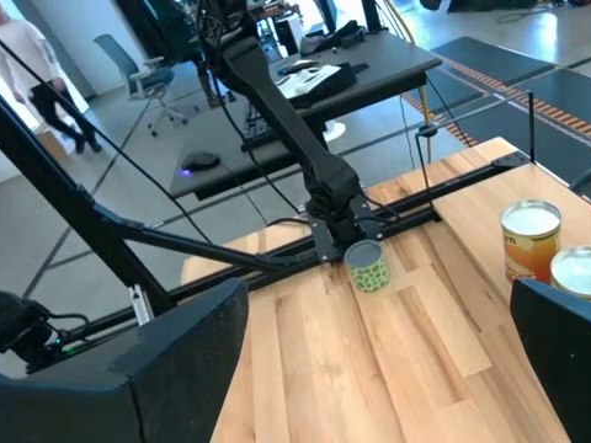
- required lateral move for the carried can at (587, 268): Right
- the carried can at (587, 268) distance along gripper axis: 0.267 m
